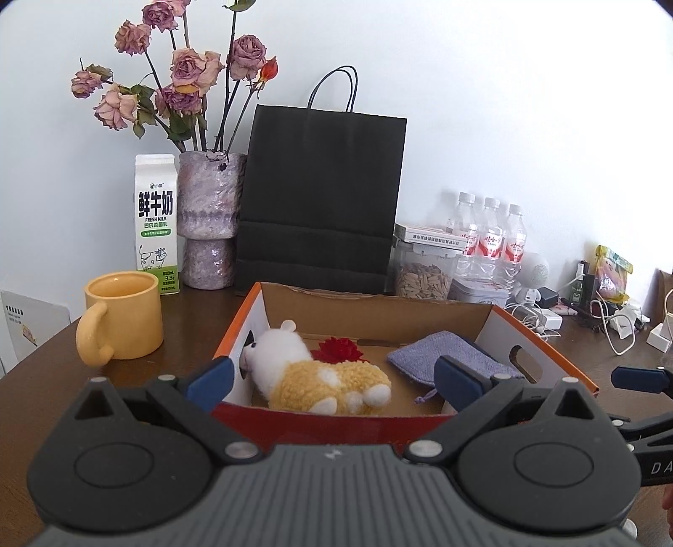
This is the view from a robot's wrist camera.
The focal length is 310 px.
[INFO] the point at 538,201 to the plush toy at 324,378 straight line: 668 mm
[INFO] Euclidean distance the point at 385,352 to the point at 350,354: 88 mm
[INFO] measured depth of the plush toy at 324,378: 229 mm
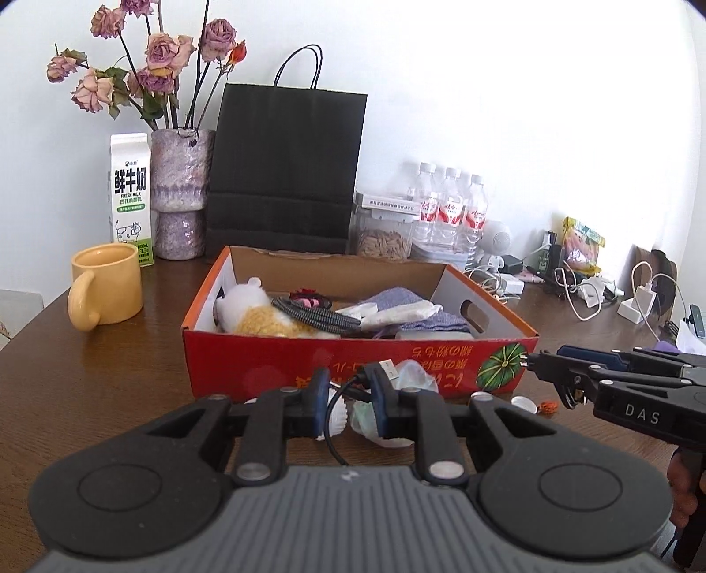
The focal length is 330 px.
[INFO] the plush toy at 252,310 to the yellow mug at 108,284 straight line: 192 mm
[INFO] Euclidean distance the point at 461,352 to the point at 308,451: 153 mm
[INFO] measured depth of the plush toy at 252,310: 292 mm
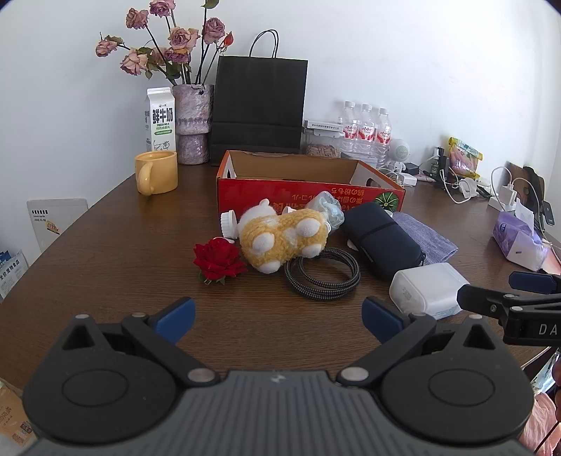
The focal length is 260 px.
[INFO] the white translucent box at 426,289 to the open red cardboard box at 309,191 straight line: 238 mm
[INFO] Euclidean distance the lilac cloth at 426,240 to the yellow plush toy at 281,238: 231 mm
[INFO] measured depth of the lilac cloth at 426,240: 352 mm
